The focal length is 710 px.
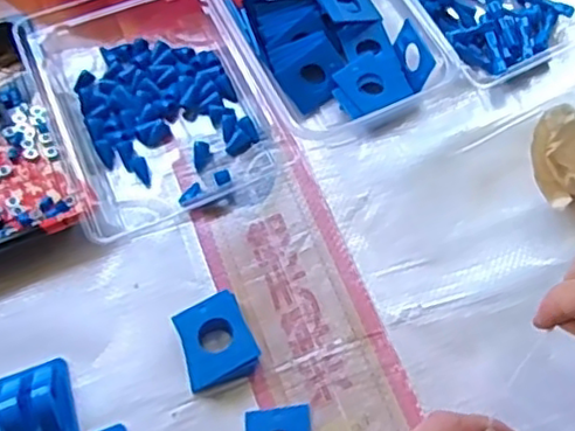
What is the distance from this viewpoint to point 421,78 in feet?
1.482

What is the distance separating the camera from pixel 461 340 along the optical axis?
0.373 m

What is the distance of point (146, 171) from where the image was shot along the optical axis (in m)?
0.445

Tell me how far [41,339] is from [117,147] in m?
0.118

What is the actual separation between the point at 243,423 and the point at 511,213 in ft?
0.615

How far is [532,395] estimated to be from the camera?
0.357 m

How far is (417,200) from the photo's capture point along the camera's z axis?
1.362 ft

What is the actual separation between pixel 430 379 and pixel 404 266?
6.4 centimetres

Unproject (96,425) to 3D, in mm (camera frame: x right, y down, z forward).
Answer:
(-91, 103, 381)

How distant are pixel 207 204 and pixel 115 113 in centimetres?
8.6

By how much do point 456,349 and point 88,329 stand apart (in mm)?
195

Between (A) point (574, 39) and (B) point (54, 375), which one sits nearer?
(B) point (54, 375)

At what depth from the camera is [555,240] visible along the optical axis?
1.282 ft

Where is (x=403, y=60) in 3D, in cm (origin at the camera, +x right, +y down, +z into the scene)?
(7.8, -10.4, 46.2)

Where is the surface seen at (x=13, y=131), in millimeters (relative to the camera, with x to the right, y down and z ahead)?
(-162, -52, 467)

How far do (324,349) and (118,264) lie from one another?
0.125m

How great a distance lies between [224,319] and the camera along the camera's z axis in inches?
15.20

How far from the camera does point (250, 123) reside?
0.452m

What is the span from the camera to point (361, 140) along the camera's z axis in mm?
441
